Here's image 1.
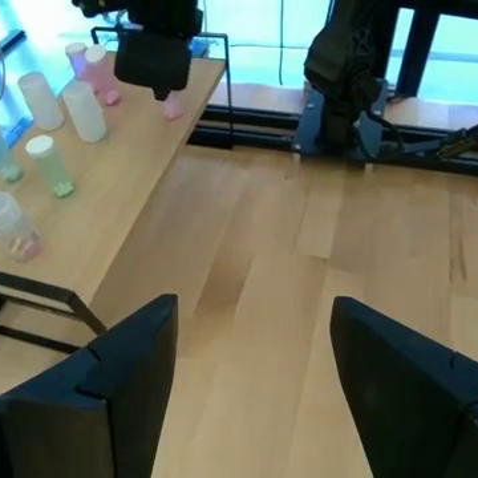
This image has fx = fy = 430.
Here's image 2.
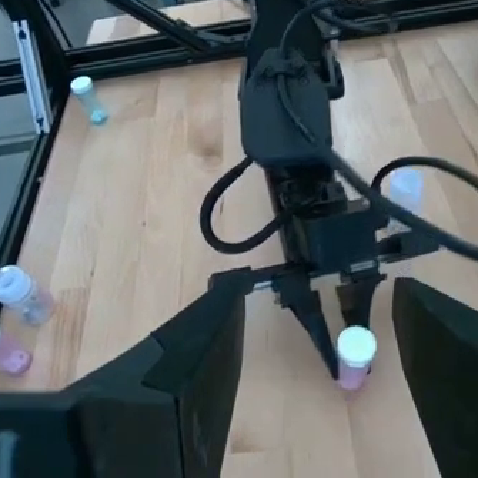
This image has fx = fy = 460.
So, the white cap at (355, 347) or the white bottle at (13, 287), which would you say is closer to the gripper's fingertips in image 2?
The white cap.

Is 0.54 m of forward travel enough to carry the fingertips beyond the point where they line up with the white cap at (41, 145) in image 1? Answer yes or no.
Yes.

